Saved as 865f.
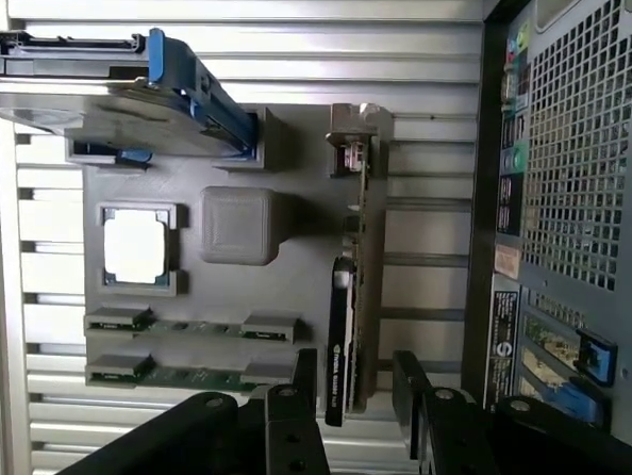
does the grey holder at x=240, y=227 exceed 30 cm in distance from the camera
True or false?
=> false
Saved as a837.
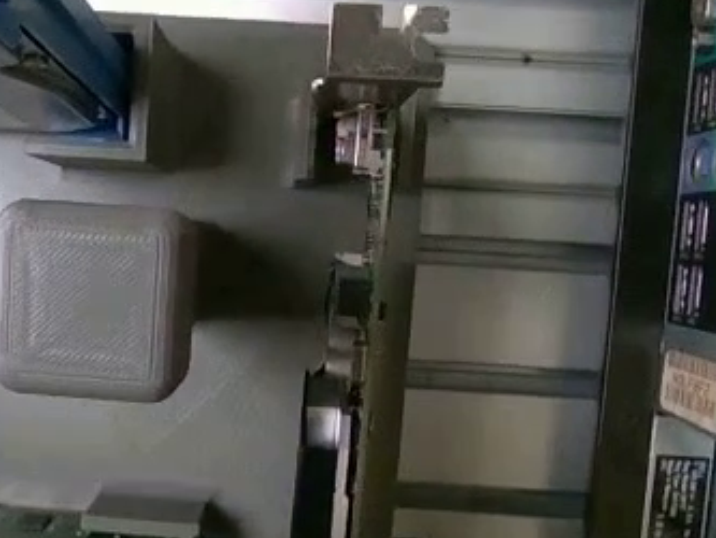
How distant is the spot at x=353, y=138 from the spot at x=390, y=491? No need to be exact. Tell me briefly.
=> 13 cm or so.
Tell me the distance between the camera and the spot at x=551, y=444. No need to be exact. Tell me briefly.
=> Around 28 cm.
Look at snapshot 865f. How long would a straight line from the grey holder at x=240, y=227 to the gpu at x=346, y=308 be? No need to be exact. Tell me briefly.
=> Around 9 cm.
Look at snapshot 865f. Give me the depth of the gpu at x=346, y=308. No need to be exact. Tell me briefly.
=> I'd say 22 cm.
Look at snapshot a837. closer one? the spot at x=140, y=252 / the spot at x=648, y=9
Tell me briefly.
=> The spot at x=140, y=252, I think.
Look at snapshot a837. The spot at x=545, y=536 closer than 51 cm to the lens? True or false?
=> true
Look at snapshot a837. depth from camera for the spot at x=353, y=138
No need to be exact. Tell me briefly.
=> 19 cm or so.
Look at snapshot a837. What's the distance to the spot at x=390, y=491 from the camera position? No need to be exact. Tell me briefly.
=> 27 cm from the camera.
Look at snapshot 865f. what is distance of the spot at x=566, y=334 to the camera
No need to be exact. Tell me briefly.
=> The depth is 19 cm.
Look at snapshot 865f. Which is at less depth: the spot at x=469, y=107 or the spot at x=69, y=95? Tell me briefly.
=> The spot at x=69, y=95, it seems.
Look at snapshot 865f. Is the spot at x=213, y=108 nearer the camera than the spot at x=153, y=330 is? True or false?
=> true
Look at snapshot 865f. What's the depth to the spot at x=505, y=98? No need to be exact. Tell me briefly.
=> Roughly 26 cm from the viewpoint.
